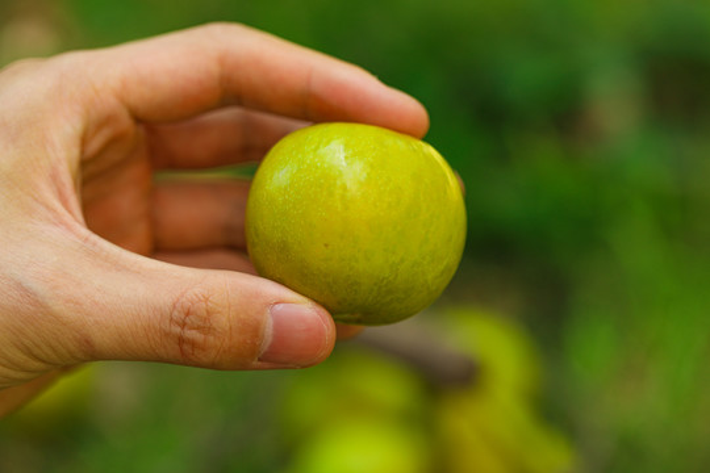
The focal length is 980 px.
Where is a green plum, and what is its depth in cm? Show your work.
Pixel: (356, 221)
Opposite edges: (254, 184), (459, 258)
Span in pixels = √((459 - 254)² + (258 - 184)²) = 218 px
True span ≈ 4.8 cm
Distance = focal length · true span / span in pixels = 980 · 4.8 / 218 = 21.6 cm
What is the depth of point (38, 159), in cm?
22.5
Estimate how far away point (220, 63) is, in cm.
27.4
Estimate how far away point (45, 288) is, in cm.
20.9
